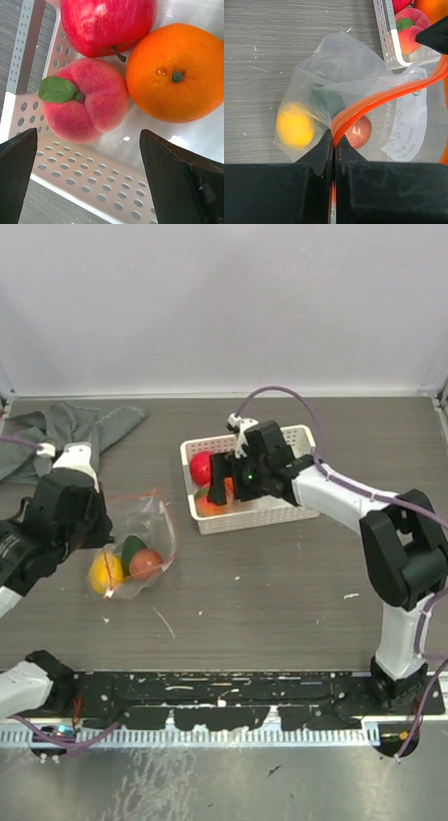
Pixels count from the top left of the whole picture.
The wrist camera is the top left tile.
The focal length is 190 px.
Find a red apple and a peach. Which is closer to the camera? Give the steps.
Red apple: pixel (105, 19), depth ≈ 13.2 cm
Peach: pixel (88, 105), depth ≈ 15.4 cm
Depths: 13.2 < 15.4
Closer: red apple
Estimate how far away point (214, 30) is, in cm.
17.0
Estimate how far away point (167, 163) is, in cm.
9.6
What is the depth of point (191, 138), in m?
0.19
